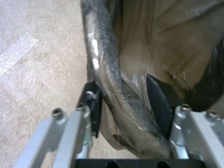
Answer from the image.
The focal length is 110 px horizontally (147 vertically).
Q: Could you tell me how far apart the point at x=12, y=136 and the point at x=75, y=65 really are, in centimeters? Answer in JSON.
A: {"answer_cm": 19.1}
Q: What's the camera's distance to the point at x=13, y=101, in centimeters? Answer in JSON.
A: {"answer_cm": 27.7}
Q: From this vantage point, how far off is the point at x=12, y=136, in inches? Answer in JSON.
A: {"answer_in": 10.1}
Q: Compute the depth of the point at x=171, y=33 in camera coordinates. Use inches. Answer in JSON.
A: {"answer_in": 10.5}
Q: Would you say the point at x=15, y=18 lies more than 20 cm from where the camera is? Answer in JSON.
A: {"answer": true}
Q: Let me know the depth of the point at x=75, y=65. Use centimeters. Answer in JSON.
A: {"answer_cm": 32.7}
